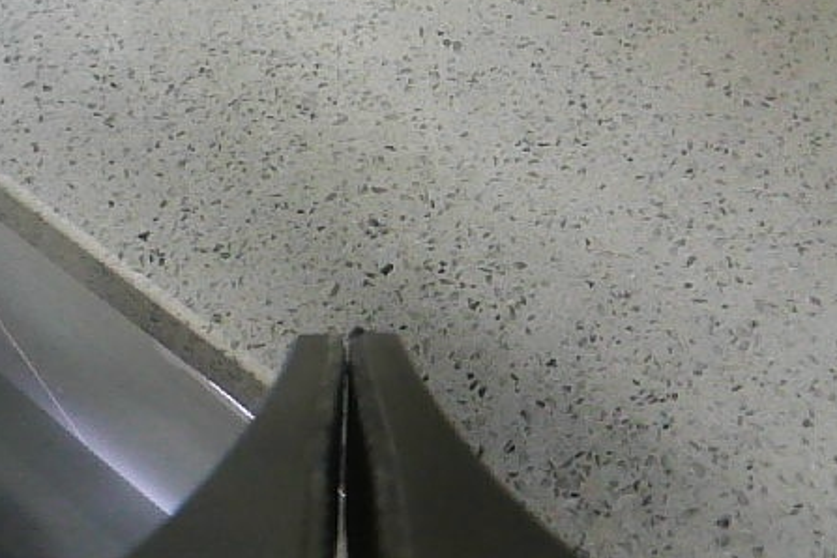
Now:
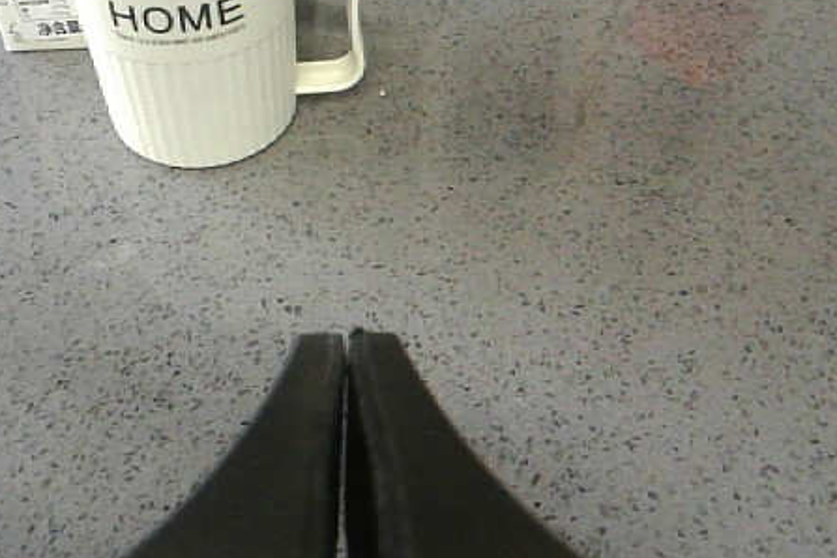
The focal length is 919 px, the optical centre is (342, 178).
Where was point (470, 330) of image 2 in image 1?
[643, 101]
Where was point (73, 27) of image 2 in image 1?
out of view
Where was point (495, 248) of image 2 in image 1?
[684, 20]
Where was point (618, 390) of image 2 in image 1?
[797, 191]
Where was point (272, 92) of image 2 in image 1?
out of view
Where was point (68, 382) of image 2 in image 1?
[210, 72]
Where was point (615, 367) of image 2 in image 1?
[798, 168]
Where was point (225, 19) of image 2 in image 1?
out of view
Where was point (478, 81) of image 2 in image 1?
out of view
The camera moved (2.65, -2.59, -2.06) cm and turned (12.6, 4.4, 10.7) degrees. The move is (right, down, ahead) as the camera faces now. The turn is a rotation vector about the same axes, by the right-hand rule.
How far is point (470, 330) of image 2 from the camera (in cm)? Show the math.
Match in image 1: (643, 101)
Lens distortion: small
Without the rotation = (643, 101) rotated by (-12.6, -4.4, -10.7) degrees = (566, 255)
Shift in x = 566 - 470 = 96 px
Pixels from centre = 566 - 342 = 224 px
Depth = (focal length * move right - pixels from centre * move ahead) / shift = (919 * 2.65 - 224 * (-2.06)) / 96 = (2435.35 - (-461.44)) / 96 = 2896.79 / 96 = 30.2 cm
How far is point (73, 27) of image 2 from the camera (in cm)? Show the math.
Match in image 1: out of view, so can't triangulate
Estimated depth: about 40.1 cm
